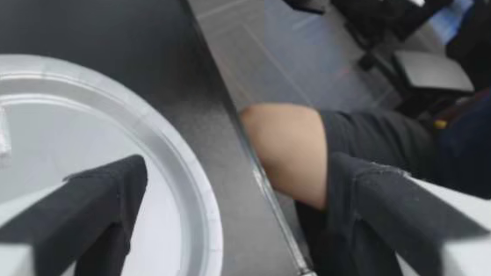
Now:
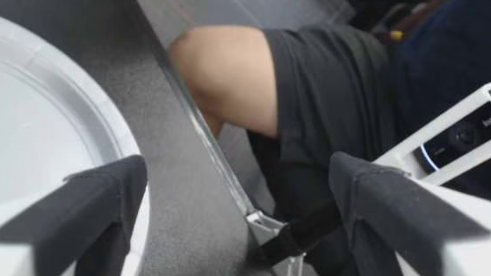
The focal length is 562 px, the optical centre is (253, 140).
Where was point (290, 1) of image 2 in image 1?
[338, 82]
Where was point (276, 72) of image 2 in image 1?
[329, 149]
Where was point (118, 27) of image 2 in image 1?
[205, 100]
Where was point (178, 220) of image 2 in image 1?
[244, 271]
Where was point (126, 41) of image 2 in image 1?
[211, 113]
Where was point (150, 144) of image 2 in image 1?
[225, 203]
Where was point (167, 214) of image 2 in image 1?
[235, 266]
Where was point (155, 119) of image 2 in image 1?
[230, 182]
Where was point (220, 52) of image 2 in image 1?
[281, 127]
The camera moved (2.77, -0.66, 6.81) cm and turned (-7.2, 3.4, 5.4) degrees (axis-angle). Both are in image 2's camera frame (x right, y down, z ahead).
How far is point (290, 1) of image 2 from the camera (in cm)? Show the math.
Same point in image 1: (338, 82)
Lens distortion: small
With the camera's turn undone = (338, 82) rotated by (7.2, -3.4, -5.4) degrees = (296, 4)
Parallax in x = 296 - 290 = 6 px, too small to triangulate
Depth by eye ≈ 184.5 cm
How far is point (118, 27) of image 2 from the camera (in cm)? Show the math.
Same point in image 1: (205, 100)
Lens distortion: small
With the camera's turn undone = (205, 100) rotated by (7.2, -3.4, -5.4) degrees = (163, 34)
Parallax in x = 163 - 118 = 45 px
Pixels from centre = 163 - 253 = -90 px
Depth = (focal length × move right - pixels from centre × move ahead) / parallax = (562 × 2.77 - (-90) × 6.81) / 45 = (1556.74 - (-612.9)) / 45 = 2169.64 / 45 = 48.2 cm
